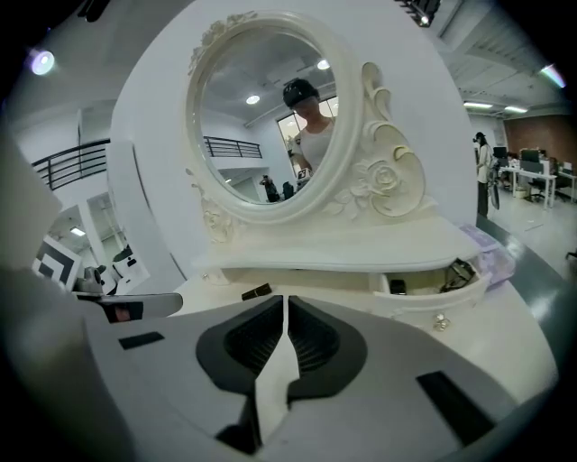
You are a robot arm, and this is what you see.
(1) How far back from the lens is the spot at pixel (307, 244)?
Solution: I'd estimate 29.0 centimetres.
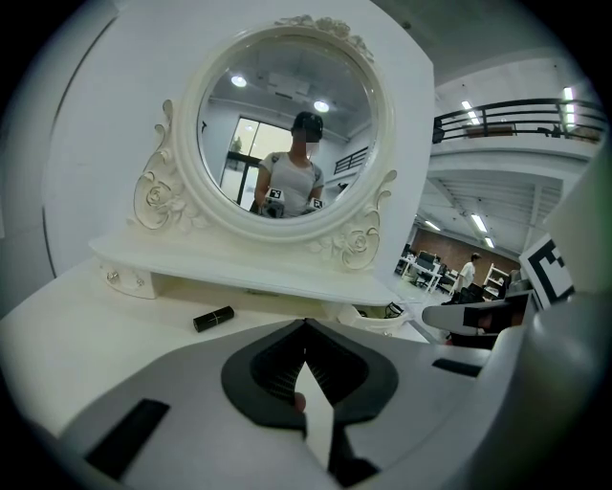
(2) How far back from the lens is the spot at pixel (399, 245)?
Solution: I'd estimate 48.2 centimetres.
